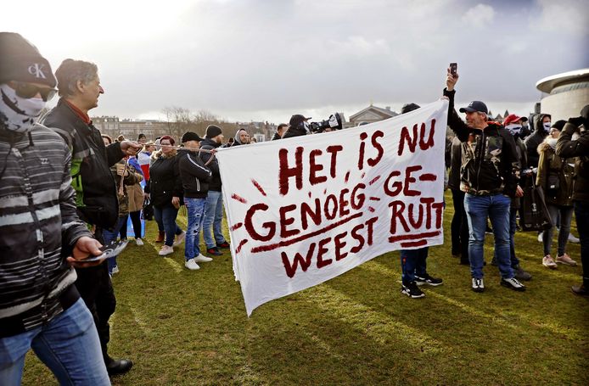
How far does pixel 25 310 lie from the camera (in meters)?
1.55

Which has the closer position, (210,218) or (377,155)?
(377,155)

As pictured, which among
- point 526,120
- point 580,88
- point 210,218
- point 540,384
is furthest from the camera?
point 580,88

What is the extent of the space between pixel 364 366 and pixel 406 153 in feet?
6.93

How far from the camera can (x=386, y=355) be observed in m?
3.31

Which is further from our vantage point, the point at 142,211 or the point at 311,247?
the point at 142,211

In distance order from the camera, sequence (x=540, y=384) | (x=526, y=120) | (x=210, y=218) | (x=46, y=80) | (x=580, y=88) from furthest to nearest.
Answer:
1. (x=580, y=88)
2. (x=526, y=120)
3. (x=210, y=218)
4. (x=540, y=384)
5. (x=46, y=80)

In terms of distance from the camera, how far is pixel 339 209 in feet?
11.9

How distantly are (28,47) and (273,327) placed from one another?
3168mm

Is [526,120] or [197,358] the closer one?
[197,358]

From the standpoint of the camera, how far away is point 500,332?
3643mm

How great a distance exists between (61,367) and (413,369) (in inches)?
99.7

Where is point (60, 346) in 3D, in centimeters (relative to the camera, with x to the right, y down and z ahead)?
(-106, 70, 171)

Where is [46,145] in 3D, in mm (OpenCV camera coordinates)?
(-1128, -216, 1714)

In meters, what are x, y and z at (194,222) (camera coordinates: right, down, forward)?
(-1.56, 0.46, 5.90)

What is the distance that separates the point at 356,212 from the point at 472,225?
1827 millimetres

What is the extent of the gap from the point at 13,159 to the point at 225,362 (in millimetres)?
2416

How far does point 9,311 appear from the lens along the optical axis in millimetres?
1507

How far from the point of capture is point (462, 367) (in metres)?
3.08

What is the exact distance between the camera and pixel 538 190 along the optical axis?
18.3 ft

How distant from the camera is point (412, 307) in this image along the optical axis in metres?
4.25

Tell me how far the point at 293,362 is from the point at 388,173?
2.02 metres

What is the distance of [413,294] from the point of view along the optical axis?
14.8ft
